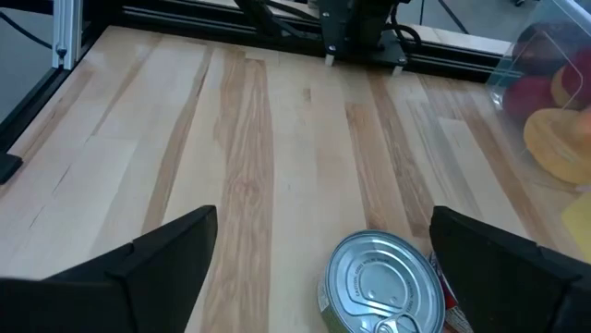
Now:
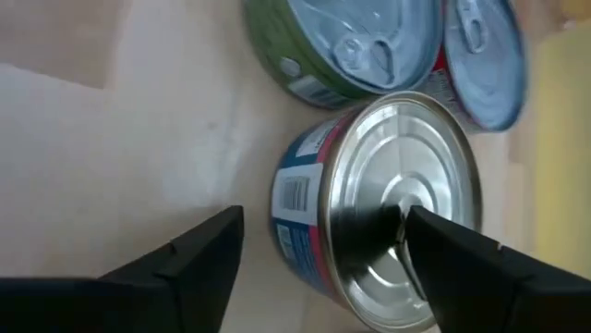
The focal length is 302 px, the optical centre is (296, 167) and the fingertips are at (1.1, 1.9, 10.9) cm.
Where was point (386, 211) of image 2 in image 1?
out of view
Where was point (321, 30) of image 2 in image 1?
[363, 325]
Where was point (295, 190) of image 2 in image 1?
out of view
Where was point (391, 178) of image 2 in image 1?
out of view
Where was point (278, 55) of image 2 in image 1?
out of view
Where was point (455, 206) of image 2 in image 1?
out of view
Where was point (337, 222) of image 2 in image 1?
out of view
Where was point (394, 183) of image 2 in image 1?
out of view
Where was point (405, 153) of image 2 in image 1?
out of view
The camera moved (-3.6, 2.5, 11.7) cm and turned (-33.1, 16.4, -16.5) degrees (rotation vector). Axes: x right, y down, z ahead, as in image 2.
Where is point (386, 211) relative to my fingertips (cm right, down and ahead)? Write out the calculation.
Same point in image 1: out of view, so can't triangulate
Depth: about 9.6 cm
Right of the camera = (x - centre x) * depth / focal length = (386 - 296) * 9.6 / 302 = 2.9 cm
Down from the camera = (y - centre y) * depth / focal length = (211 - 167) * 9.6 / 302 = 1.4 cm
Offset = (right, down, depth) - fingertips = (2.9, 1.4, 9.6) - (1.1, 1.9, 10.9) = (1.8, -0.5, -1.3) cm
Is that point where the fingertips would close? yes
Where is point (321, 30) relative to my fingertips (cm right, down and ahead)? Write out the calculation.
Same point in image 1: (363, 325)
Lens distortion: small
Corrected for the turn = (363, 325) rotated by (33.1, -16.4, 16.5) degrees = (254, 138)
Parallax in y = 138 - 30 = 108 px
Pixels from centre = 138 - 167 = -29 px
Depth = (focal length * move down - pixels from centre * move ahead) / parallax = (302 * 2.5 - (-29) * 11.7) / 108 = (755 - (-339.3)) / 108 = 1094.3 / 108 = 10.1 cm
Right of the camera = (x - centre x) * depth / focal length = (321 - 296) * 10.1 / 302 = 0.8 cm
Down from the camera = (y - centre y) * depth / focal length = (30 - 167) * 10.1 / 302 = -4.6 cm
Offset = (right, down, depth) - fingertips = (0.8, -4.6, 10.1) - (1.1, 1.9, 10.9) = (-0.3, -6.5, -0.8) cm
Is that point where the fingertips would close? no
